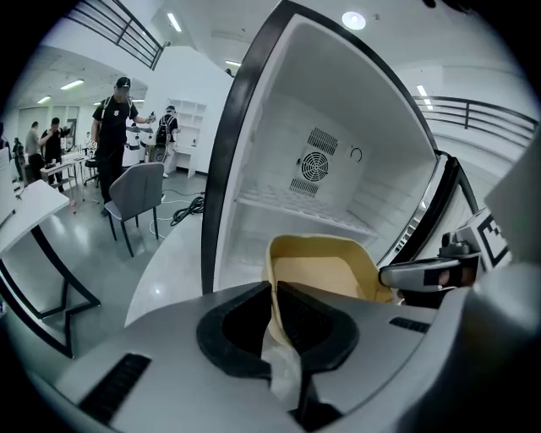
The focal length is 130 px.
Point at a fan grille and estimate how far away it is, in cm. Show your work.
Position in the image: (314, 167)
Endpoints: (314, 152), (314, 181)
Apparent span = 181 - 152 = 29 px
Actual span ~ 7.8 cm
Depth = focal length * actual span / apparent span = 130 * 7.8 / 29 = 35.0 cm
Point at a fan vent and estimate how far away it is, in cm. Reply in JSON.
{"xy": [318, 139], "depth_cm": 29.6}
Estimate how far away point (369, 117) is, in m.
0.189
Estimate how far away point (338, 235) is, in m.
0.419
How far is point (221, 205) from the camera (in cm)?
13.1
